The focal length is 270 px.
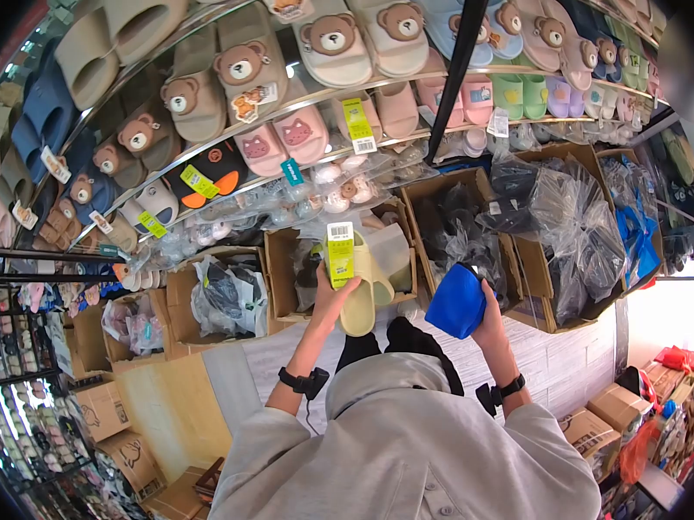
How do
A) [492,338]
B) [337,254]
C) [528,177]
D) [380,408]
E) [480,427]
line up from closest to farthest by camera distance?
[480,427] < [380,408] < [492,338] < [337,254] < [528,177]

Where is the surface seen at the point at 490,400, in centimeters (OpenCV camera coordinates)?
(28.2, 27.2, 41.3)

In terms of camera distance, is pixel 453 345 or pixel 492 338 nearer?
pixel 492 338

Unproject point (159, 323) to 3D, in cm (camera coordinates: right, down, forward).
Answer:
(-93.2, 30.9, 105.4)

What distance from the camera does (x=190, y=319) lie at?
47.67 inches

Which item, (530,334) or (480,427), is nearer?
(480,427)

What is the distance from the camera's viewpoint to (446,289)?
528mm

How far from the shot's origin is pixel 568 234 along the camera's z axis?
0.589 metres

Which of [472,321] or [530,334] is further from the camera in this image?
[530,334]

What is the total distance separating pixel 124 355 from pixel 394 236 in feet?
5.695

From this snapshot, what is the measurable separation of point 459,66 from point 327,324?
1.794 ft

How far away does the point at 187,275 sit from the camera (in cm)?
126.5

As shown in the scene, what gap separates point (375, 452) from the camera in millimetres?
251

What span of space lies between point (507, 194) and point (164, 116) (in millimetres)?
922

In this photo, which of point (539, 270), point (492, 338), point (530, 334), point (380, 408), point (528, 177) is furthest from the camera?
point (530, 334)

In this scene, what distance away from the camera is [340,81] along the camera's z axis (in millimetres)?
382

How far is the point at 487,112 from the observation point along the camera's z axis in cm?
58.9

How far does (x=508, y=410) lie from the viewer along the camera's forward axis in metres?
0.397

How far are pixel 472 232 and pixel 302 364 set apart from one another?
0.873 meters

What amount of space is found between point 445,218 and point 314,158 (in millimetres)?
567

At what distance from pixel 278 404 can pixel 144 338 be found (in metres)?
1.125

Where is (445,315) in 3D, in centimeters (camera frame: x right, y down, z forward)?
(19.9, 11.1, 50.5)

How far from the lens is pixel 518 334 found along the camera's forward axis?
1.428 m
